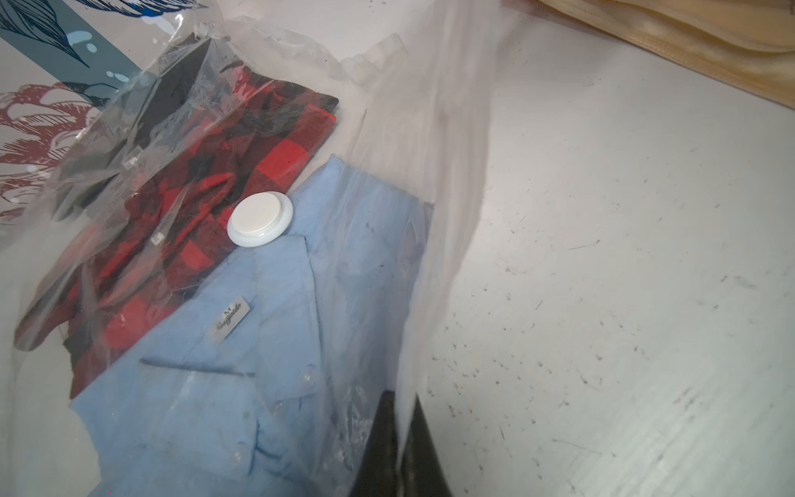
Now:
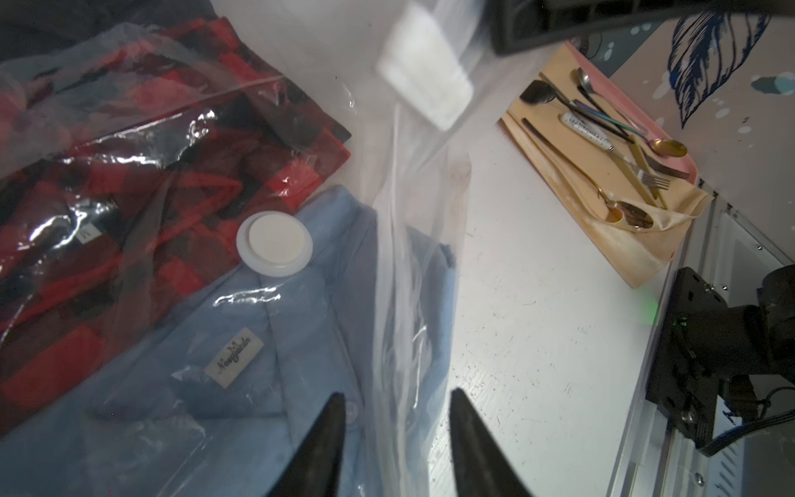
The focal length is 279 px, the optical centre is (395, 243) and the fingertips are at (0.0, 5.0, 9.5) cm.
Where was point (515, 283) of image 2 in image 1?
[551, 219]
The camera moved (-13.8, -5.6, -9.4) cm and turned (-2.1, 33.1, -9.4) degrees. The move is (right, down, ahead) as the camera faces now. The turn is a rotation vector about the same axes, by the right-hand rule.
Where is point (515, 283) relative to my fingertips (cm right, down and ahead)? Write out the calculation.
Match in image 1: (551, 219)
Lens distortion: small
With the camera's turn undone = (551, 219) rotated by (2.1, -33.1, 9.4) degrees = (379, 222)
Shift in x = 379 − 515 = -136 px
Pixels from centre = 379 − 395 = -16 px
Depth = (focal length × move right − pixels from centre × move ahead) / shift = (279 × (-13.8) − (-16) × (-9.4)) / (-136) = (-3850.2 − 150.4) / (-136) = -4000.6 / (-136) = 29.4 cm
Right of the camera ≈ 12.6 cm
Down from the camera ≈ 4.0 cm
Offset = (right, down, depth) − fingertips = (12.6, 4.0, 29.4) − (0.0, 5.0, 9.5) = (12.6, -1.0, 19.9) cm
Would closing now pinch that exact spot? no
